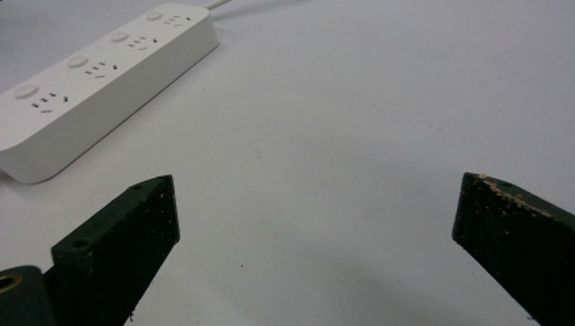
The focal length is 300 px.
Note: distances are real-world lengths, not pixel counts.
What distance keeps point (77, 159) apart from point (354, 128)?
0.19m

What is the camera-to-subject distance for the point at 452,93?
21.0cm

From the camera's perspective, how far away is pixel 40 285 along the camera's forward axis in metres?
0.05

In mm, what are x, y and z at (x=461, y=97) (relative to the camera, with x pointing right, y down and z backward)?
(123, -46, -207)

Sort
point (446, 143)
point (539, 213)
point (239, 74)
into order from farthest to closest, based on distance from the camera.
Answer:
point (239, 74), point (446, 143), point (539, 213)

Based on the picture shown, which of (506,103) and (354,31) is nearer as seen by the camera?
(506,103)

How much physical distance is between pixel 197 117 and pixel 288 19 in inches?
6.45

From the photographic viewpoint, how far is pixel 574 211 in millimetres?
143

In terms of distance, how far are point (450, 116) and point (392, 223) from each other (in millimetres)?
95

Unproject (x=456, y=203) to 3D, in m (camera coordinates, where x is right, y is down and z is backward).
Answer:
(0.088, 0.021, -0.153)

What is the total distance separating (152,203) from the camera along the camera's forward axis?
0.08m

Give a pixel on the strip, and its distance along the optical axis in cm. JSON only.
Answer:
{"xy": [102, 75], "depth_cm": 21.2}

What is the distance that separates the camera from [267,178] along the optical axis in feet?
0.57

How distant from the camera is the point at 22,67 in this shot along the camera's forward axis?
0.29m

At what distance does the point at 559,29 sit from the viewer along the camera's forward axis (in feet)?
0.83

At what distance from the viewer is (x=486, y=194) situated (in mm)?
77

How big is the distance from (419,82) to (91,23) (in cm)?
38.0

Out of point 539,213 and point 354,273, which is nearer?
point 539,213
